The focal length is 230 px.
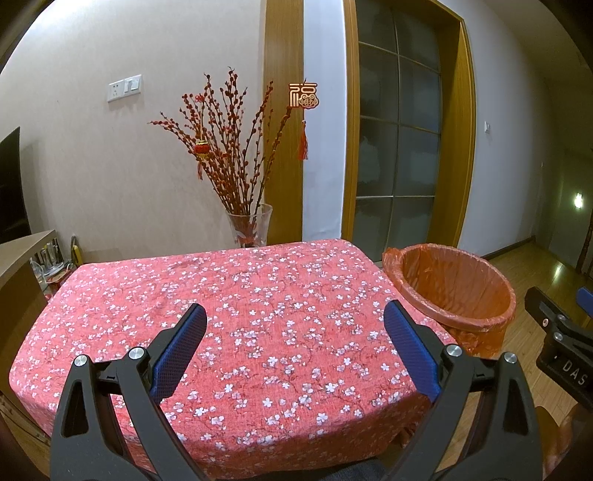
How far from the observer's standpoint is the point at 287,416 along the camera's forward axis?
16.7 centimetres

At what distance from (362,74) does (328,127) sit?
0.601 m

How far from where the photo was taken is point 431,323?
274 millimetres

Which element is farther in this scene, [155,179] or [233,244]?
[233,244]

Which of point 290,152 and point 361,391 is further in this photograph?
point 290,152

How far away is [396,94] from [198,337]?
5.310 ft

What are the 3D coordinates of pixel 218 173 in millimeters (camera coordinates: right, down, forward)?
(-196, -170, 536)

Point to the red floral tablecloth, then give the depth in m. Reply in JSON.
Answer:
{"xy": [237, 296], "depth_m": 0.342}

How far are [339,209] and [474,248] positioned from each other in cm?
149.0

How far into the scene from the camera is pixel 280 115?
0.804 m

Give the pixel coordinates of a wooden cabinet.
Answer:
(22, 266)

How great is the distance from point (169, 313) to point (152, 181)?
74.1 cm

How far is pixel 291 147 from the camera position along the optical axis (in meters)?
0.871

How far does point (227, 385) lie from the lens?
196 mm

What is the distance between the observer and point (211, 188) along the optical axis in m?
0.884

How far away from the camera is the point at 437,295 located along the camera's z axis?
19.66 inches

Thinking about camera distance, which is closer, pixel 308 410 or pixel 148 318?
pixel 308 410

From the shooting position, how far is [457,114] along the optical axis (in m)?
1.127

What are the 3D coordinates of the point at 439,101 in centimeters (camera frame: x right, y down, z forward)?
(107.8, -104.7, 123.5)
